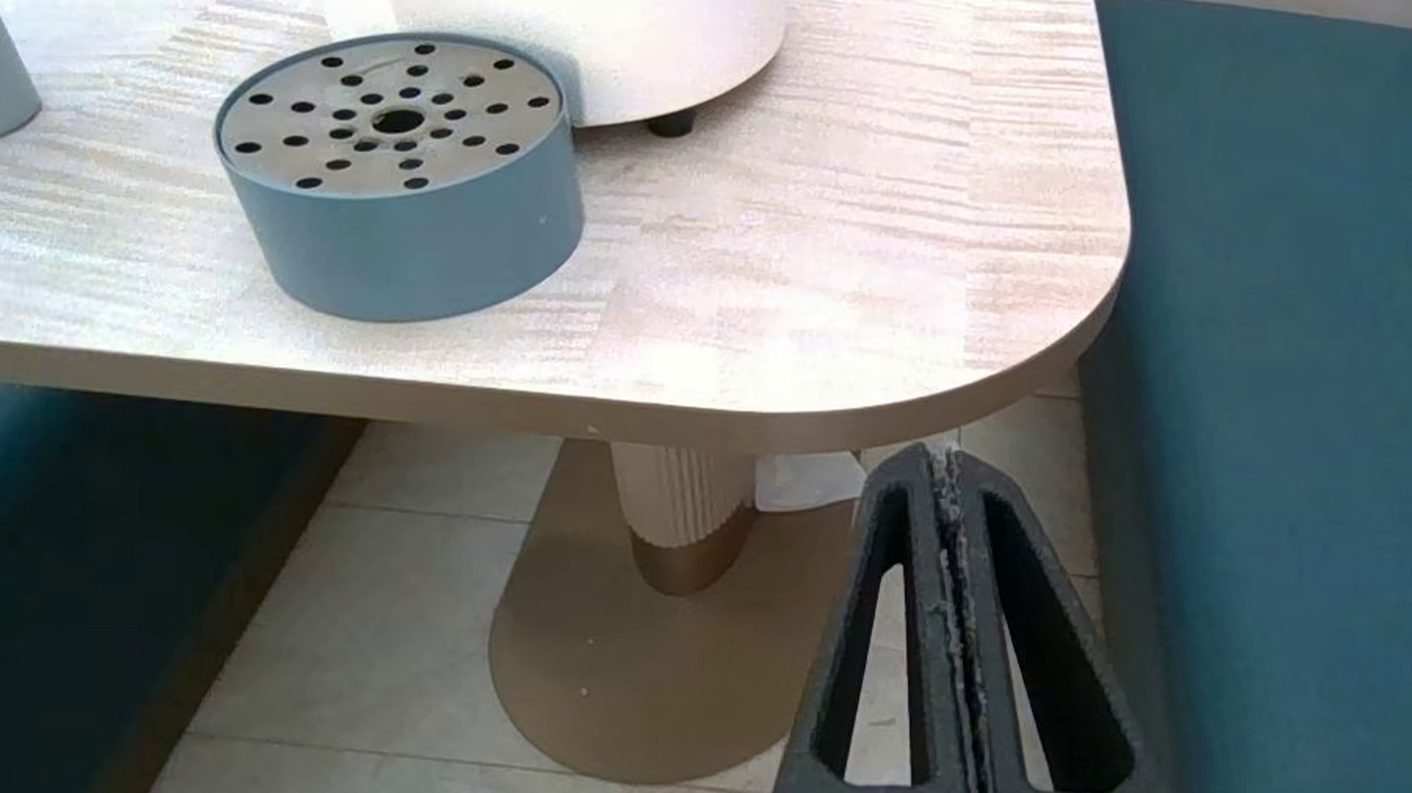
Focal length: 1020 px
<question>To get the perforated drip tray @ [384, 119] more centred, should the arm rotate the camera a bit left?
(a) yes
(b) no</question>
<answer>a</answer>
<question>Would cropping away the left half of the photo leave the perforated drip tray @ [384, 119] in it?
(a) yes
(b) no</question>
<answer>b</answer>
